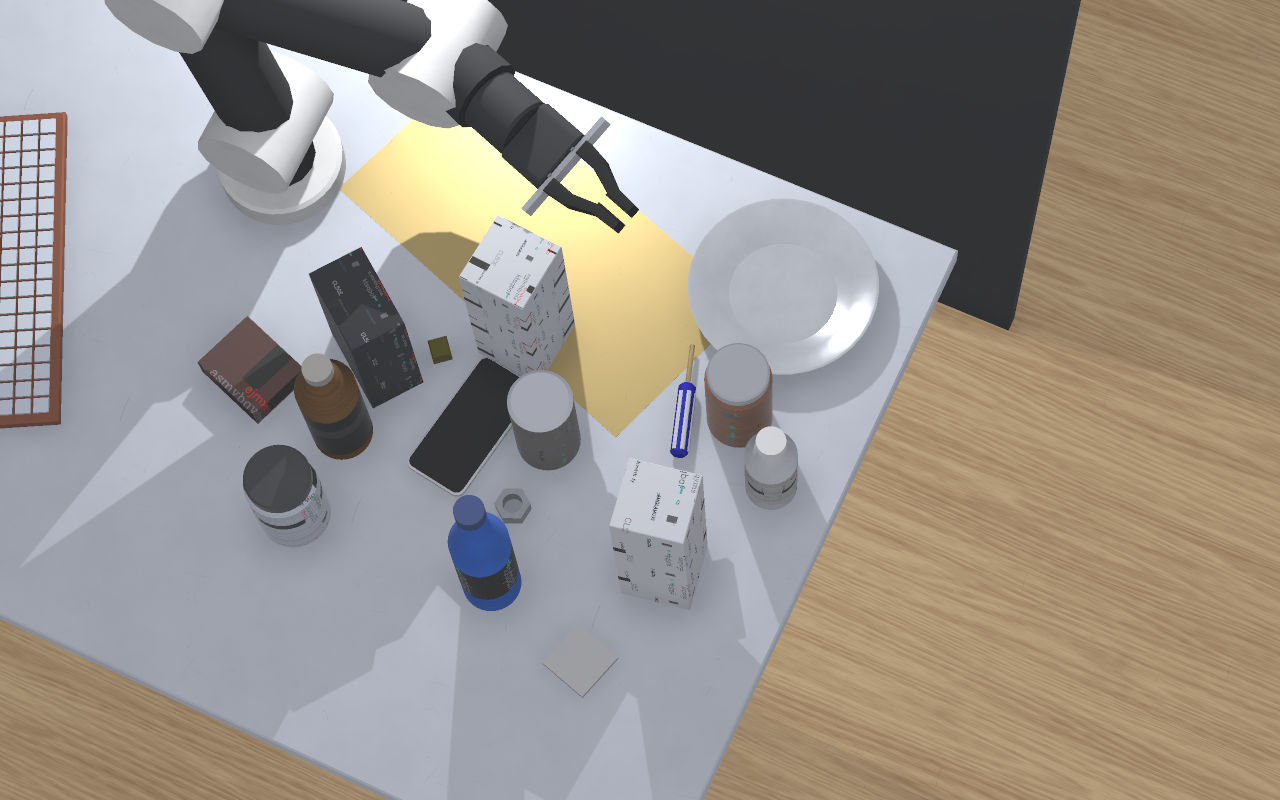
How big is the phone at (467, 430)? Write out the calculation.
Actual size ≈ 14.4 cm
Edges: (431, 481), (511, 370)
Apparent size = sqrt((511 - 431)^2 + (481 - 370)^2) = 137 px
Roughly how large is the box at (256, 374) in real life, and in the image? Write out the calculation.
Actual size ≈ 9.2 cm
Edges: (221, 340), (283, 399)
Apparent size = sqrt((283 - 221)^2 + (399 - 340)^2) = 86 px
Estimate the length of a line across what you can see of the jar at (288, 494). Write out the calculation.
Actual size ≈ 7.2 cm
Edges: (253, 512), (318, 480)
Apparent size = sqrt((318 - 253)^2 + (512 - 480)^2) = 72 px
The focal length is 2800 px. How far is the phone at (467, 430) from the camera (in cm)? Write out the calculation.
Distance from the camera = focal length * actual size / apparent size = 2800 * 14.4 / 137 = 294.3 cm
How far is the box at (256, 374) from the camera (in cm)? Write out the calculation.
Distance from the camera = focal length * actual size / apparent size = 2800 * 9.2 / 86 = 299.5 cm
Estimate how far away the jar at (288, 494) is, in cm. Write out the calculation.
Distance from the camera = focal length * actual size / apparent size = 2800 * 7.2 / 72 = 280.0 cm
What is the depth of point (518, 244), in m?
2.74
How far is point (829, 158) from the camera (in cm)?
357.9
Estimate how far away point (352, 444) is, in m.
2.85
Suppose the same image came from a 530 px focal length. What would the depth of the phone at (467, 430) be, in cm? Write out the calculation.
Distance from the camera = focal length * actual size / apparent size = 530 * 14.4 / 137 = 55.7 cm
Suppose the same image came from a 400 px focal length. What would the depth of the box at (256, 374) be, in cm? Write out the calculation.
Distance from the camera = focal length * actual size / apparent size = 400 * 9.2 / 86 = 42.8 cm
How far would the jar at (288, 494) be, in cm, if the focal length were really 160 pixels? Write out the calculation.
Distance from the camera = focal length * actual size / apparent size = 160 * 7.2 / 72 = 16.0 cm
